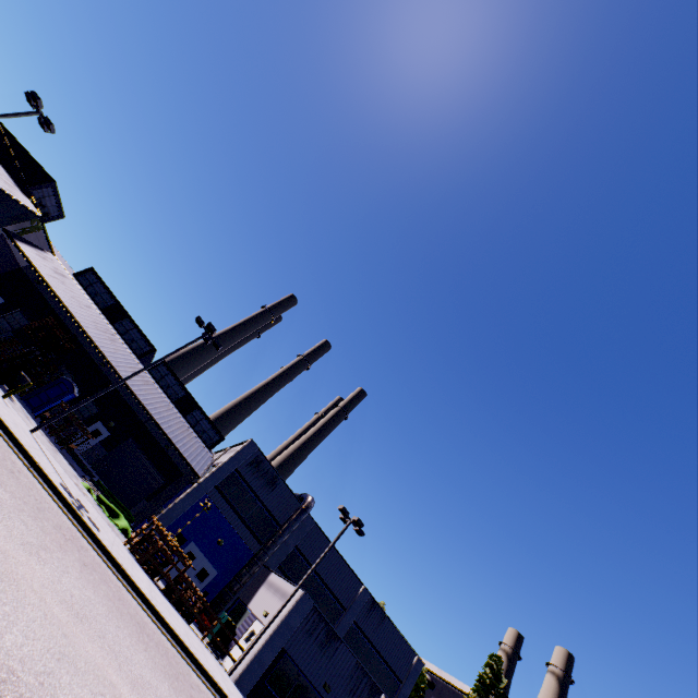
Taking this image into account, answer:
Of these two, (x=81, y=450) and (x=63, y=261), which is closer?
(x=81, y=450)

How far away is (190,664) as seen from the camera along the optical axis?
43.1ft

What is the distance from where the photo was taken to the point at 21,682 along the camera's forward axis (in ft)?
14.5

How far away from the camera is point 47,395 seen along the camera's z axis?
2489 centimetres

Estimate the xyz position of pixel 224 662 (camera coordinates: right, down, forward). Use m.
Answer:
(-7.06, 17.72, 19.72)

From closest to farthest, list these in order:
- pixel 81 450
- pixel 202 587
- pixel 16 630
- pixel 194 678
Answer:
pixel 16 630 → pixel 194 678 → pixel 202 587 → pixel 81 450

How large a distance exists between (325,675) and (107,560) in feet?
47.7

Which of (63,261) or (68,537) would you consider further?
(63,261)

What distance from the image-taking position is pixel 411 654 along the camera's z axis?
100 feet

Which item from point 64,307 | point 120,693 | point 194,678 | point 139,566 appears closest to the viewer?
point 120,693

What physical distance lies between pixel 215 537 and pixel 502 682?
25.9 m

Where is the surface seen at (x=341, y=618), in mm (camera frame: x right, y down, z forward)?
(-577, 21958, 28391)

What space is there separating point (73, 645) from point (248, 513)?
74.8 ft

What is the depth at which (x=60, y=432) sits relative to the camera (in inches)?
1011

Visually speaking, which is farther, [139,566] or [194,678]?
[139,566]

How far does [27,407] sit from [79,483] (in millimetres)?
8864

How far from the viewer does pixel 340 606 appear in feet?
94.5

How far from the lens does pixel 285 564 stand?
2780 centimetres

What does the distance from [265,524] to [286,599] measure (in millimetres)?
8630

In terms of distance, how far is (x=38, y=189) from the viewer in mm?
29125

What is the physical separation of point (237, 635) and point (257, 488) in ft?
31.1

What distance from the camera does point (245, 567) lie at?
25.4 meters

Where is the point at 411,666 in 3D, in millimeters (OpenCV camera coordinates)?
(5402, 27385, 30062)
